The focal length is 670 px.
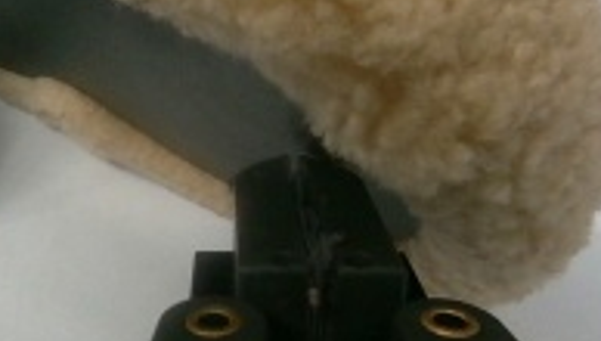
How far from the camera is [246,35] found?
67mm

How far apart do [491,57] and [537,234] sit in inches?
1.10

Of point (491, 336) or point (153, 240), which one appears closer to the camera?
point (491, 336)

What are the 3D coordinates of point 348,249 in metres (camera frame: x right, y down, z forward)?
(0.005, 0.009, 0.080)

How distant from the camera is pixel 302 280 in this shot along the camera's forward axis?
3.11 inches

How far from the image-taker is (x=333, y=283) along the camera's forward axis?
77 millimetres

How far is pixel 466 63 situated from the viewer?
2.68 inches

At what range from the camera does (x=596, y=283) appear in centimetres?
16.2

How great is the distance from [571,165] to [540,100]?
12 millimetres

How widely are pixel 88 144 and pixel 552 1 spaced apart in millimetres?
137

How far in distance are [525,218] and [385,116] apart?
0.075 ft

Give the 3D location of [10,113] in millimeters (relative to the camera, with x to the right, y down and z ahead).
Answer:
(-85, -17, 190)

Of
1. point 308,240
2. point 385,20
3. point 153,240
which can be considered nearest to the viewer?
point 385,20

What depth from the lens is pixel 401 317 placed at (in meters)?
0.076

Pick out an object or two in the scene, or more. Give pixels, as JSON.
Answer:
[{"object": "dark strip", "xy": [82, 32]}]

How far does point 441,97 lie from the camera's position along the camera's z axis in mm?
70

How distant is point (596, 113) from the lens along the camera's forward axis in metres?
0.075
